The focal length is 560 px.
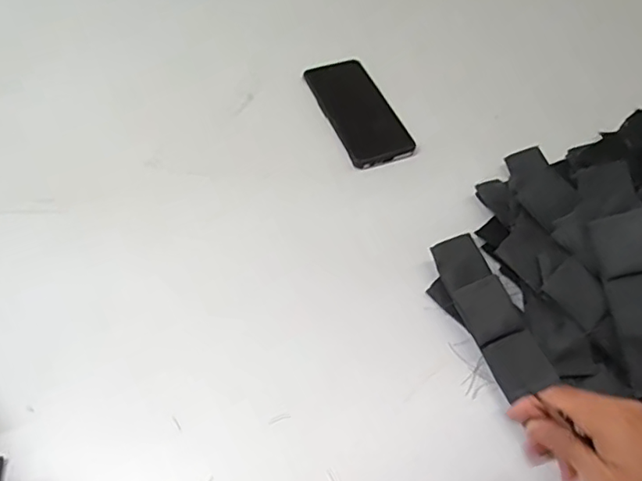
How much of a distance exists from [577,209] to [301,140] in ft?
0.99

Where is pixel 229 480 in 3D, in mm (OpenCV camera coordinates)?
(-70, 182, 421)

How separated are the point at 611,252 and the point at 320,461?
0.30m

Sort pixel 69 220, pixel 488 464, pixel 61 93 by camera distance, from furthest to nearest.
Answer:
pixel 61 93 → pixel 69 220 → pixel 488 464

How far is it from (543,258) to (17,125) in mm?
574

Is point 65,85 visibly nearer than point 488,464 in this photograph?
No

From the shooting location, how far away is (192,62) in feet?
2.37

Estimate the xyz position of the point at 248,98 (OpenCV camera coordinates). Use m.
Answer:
(-0.089, -0.174, 0.683)

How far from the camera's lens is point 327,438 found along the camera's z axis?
1.459ft

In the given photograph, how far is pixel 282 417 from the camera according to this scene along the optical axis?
17.78 inches

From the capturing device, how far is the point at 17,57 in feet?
2.30

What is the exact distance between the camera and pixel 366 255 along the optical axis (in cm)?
54.5

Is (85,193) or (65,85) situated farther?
(65,85)

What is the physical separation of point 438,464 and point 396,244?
21.0 centimetres

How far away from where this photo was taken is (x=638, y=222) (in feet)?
1.54

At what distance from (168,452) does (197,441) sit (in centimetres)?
2.4

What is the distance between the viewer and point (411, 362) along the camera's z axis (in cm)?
48.3

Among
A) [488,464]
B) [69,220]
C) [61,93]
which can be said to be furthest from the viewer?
[61,93]

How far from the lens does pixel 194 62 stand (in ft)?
2.37

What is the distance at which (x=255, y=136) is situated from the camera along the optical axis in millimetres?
643

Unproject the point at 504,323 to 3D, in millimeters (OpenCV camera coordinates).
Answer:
(156, 71, 475)

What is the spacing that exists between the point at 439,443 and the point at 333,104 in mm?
412

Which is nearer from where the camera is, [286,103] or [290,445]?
[290,445]
